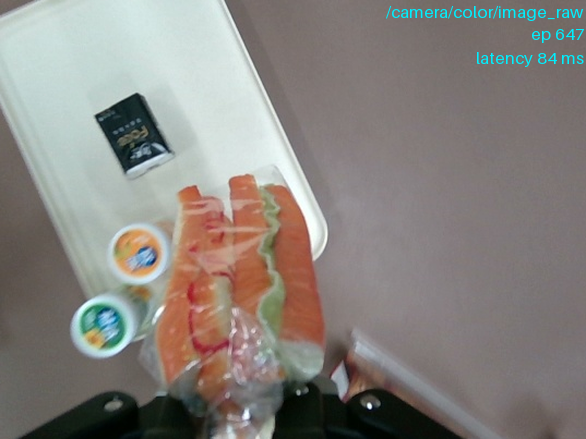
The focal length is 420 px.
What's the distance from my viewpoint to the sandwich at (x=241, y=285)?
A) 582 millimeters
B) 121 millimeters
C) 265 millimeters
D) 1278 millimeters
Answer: B) 121 millimeters
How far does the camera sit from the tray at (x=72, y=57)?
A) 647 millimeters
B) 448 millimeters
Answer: B) 448 millimeters
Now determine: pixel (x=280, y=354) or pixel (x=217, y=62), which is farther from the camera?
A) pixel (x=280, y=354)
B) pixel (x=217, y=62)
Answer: B) pixel (x=217, y=62)
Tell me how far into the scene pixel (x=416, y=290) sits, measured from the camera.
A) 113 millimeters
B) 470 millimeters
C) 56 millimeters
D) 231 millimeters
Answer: B) 470 millimeters
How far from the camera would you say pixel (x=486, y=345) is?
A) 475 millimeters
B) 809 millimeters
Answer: A) 475 millimeters
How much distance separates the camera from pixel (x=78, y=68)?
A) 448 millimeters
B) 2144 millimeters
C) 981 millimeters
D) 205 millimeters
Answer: A) 448 millimeters
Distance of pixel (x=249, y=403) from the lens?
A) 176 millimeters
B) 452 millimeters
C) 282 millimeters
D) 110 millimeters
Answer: D) 110 millimeters
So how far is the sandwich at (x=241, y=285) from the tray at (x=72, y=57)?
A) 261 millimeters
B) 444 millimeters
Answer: B) 444 millimeters
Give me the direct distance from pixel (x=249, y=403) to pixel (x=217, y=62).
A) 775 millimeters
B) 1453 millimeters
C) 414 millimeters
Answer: C) 414 millimeters
